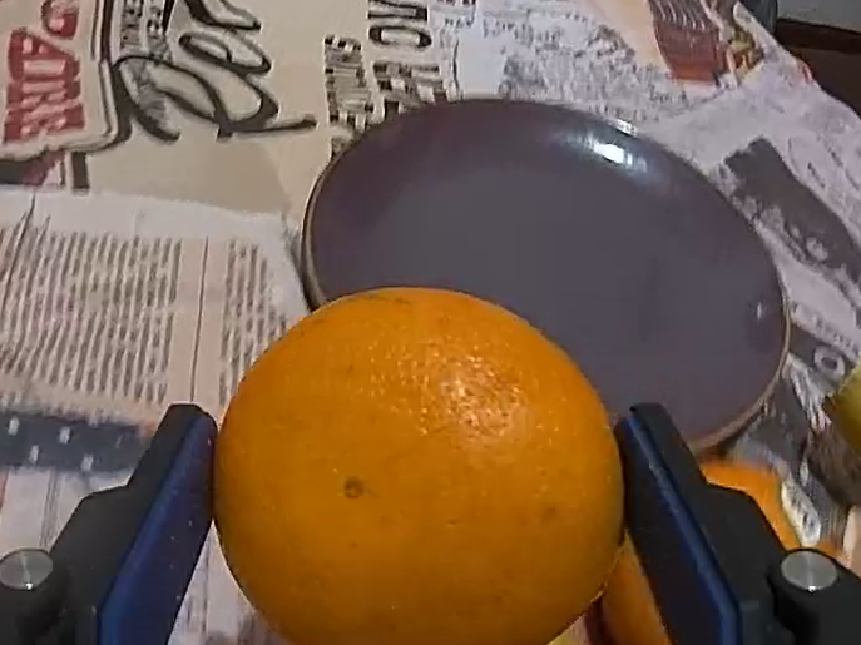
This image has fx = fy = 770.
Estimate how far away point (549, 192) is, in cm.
33.7
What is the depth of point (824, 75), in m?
1.94
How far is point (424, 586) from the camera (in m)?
0.09
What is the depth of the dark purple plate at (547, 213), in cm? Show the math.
Physical span ~ 19.6 cm
Edge pixels: (332, 162), (787, 336)
Span in the image = sqrt((787 - 332)**2 + (336 - 162)**2) = 487 px
Distance = focal length * physical span / span in the image = 770 * 19.6 / 487 = 31.0 cm
